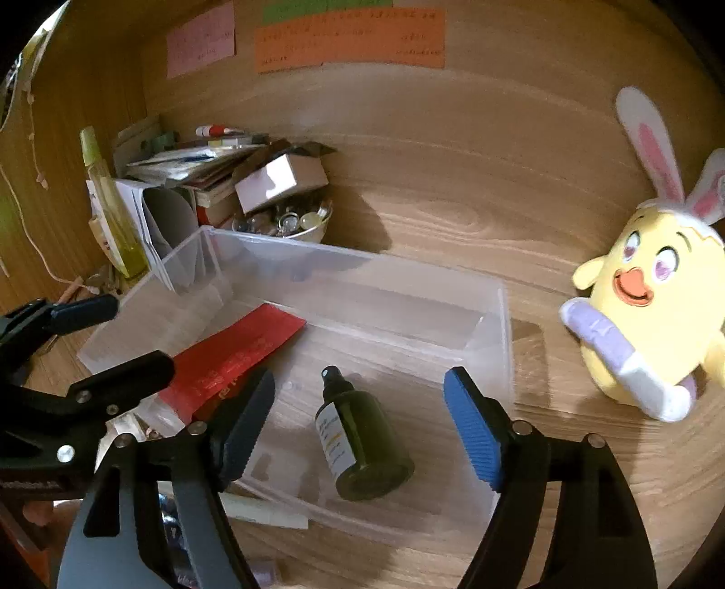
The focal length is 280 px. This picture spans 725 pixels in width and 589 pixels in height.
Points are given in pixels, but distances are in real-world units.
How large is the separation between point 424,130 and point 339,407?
0.806ft

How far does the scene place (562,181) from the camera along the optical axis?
19.7 centimetres

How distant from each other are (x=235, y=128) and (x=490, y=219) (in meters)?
0.320

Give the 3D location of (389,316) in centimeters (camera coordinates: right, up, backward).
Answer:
(2.6, -1.2, -22.3)

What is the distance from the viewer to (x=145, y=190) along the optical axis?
0.187m

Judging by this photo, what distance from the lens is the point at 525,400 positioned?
184 millimetres

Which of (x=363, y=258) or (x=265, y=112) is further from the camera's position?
(x=265, y=112)

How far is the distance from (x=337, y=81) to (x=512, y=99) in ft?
0.554

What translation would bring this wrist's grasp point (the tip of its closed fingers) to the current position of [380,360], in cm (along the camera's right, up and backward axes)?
(1.7, -1.0, -8.8)

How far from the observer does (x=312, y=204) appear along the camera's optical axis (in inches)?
11.14

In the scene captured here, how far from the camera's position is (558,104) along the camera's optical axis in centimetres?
15.1

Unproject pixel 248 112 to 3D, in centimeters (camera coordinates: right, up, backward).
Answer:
(-13.3, 23.0, -26.5)

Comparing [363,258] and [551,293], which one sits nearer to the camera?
[363,258]

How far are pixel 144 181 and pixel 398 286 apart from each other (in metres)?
0.272

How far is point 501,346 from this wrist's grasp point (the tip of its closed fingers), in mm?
80

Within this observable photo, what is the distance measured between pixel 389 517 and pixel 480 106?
1.060ft

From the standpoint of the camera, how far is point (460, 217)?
27.0 centimetres

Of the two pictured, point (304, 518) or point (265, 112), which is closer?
point (304, 518)

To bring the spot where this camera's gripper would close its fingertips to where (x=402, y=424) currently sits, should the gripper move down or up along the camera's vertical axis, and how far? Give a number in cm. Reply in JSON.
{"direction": "down", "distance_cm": 4.9}

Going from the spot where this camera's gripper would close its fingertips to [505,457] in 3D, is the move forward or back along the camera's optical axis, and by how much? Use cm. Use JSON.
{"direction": "back", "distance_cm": 6.8}

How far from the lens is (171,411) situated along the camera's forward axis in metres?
0.174

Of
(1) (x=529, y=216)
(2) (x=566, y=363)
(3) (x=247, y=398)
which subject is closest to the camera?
(3) (x=247, y=398)

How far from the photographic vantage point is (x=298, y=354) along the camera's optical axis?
8.66 inches

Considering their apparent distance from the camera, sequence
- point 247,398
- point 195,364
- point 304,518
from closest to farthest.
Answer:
point 247,398, point 304,518, point 195,364

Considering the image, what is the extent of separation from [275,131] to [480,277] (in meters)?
0.275

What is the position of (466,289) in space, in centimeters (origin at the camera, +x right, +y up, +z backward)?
(7.4, 0.8, -18.1)

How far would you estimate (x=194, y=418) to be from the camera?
149mm
